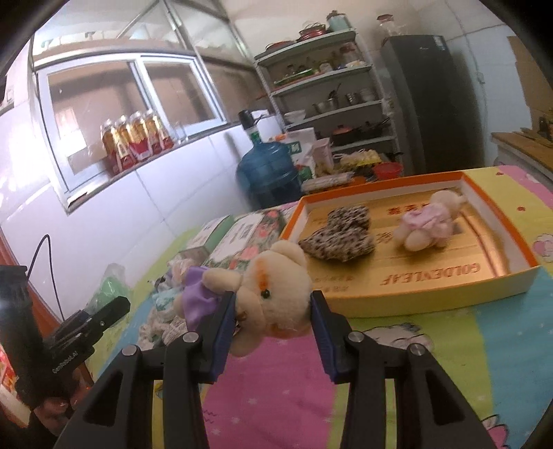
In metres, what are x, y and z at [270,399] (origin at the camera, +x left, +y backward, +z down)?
(0.003, -0.141, 0.132)

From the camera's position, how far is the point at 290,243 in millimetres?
122

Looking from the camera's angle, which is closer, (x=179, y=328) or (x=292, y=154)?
(x=179, y=328)

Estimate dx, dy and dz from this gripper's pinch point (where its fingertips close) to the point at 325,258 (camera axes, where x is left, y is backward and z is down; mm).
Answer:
(-56, -102, -17)

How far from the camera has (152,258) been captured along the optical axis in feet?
1.798

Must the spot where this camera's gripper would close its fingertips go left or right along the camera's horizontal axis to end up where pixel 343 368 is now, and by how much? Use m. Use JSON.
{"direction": "right", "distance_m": 0.024}

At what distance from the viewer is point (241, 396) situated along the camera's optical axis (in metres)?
0.151

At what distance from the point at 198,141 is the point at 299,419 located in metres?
0.950

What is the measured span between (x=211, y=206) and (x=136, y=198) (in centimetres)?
34.1

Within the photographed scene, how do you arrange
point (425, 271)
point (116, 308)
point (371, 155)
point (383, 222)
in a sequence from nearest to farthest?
point (116, 308) → point (425, 271) → point (383, 222) → point (371, 155)

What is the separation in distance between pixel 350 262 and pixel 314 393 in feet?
0.489

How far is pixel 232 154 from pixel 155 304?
93.1 cm

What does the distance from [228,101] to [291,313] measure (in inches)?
66.59

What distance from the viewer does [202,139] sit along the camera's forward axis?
32.31 inches

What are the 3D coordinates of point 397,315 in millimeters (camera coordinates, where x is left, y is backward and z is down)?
(-108, -155, 65)

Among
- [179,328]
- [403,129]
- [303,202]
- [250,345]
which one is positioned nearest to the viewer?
[250,345]

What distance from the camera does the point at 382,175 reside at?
101.8 cm

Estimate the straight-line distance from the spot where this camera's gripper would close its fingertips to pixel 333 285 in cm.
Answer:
10.9

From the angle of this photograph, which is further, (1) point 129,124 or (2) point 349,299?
(1) point 129,124

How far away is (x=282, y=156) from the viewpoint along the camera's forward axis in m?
0.972

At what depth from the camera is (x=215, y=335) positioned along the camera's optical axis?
0.256 feet

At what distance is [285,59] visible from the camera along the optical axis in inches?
60.60

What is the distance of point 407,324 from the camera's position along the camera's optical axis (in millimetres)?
145

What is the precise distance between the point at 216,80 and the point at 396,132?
1586 mm

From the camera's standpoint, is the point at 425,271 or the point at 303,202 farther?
the point at 303,202

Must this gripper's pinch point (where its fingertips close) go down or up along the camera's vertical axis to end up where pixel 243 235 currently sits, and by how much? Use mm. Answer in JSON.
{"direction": "up", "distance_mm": 44}

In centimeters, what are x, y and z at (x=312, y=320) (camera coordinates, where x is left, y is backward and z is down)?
(-2.0, -10.4, 4.1)
